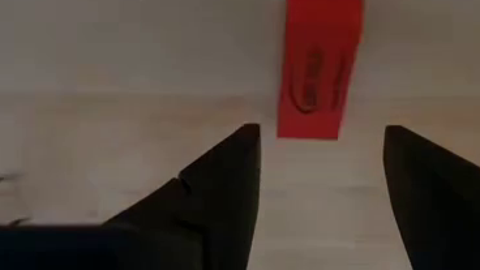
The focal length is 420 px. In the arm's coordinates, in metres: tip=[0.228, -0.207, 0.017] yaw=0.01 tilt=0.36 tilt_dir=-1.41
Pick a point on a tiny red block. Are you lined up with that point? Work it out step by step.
Tiny red block: at (320, 63)
Going straight down, the gripper lands at: (318, 92)
Error right in the picture ≈ -0.001 m
Error up in the picture ≈ 0.011 m
Picture right, in the arm's axes = (cos(yaw), sin(yaw)) = (cos(0.01), sin(0.01)) = (1.000, 0.010)
Picture up, in the arm's axes = (-sin(yaw), cos(yaw)) = (-0.010, 1.000)
Move = error right × picture right + error up × picture up = -0.001 × (1.000, 0.010) + 0.011 × (-0.010, 1.000) = (-0.001, 0.011) m
New position = tip + move = (0.228, -0.207) + (-0.001, 0.011) = (0.227, -0.196) m
Length of the move = √((-0.001)² + 0.011²) = 0.011 m
Lined up (within 0.02 m)? 0.011 < 0.02, so yes
